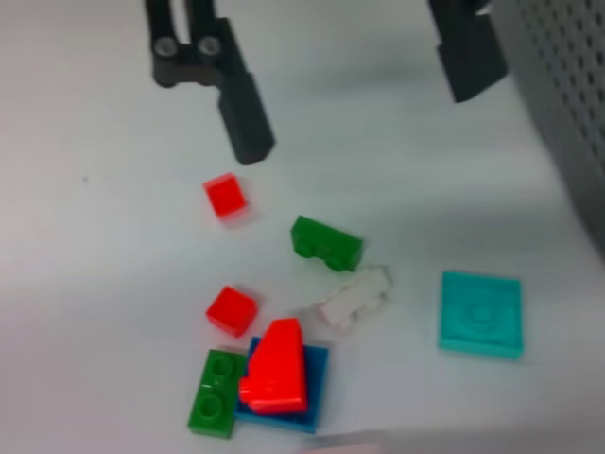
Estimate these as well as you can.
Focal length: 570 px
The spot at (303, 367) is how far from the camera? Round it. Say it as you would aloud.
twenty-two centimetres

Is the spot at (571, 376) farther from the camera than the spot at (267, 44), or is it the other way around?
the spot at (267, 44)

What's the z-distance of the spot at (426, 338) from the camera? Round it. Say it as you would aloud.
twenty-three centimetres

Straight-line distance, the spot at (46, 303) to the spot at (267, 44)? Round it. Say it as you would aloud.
nineteen centimetres

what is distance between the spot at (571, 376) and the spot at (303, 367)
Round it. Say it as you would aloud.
ten centimetres

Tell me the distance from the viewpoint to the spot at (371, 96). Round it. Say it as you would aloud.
thirty-one centimetres

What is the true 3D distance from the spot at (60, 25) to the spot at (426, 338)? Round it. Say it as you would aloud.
thirty centimetres

